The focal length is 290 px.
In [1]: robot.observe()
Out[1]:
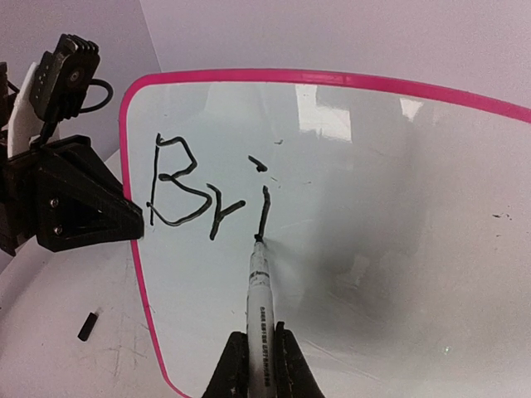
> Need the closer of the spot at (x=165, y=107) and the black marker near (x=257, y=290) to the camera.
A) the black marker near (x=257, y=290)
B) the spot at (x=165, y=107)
A
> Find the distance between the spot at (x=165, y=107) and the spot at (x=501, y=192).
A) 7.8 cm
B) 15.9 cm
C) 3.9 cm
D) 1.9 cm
B
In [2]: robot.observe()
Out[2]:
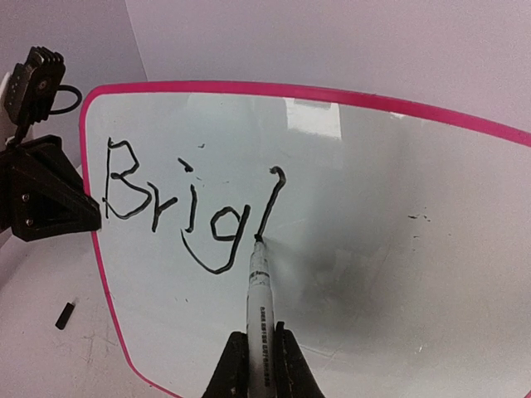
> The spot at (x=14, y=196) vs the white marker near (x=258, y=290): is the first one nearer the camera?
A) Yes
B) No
B
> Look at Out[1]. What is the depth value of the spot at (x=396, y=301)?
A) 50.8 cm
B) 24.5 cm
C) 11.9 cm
C
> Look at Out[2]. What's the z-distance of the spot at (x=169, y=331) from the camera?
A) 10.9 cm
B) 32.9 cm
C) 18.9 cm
C
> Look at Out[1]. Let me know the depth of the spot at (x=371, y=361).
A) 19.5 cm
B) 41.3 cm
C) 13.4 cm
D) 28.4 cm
C
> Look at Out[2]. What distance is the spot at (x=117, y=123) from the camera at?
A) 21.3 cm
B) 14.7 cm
B
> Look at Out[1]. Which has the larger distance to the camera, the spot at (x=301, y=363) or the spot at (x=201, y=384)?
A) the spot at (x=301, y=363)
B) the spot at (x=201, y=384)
B
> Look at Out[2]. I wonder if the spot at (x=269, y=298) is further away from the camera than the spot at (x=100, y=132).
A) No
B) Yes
A
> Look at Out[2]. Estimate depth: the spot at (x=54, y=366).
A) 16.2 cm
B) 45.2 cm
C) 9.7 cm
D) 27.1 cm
D
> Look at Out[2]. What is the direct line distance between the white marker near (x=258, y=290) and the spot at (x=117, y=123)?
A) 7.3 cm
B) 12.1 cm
B
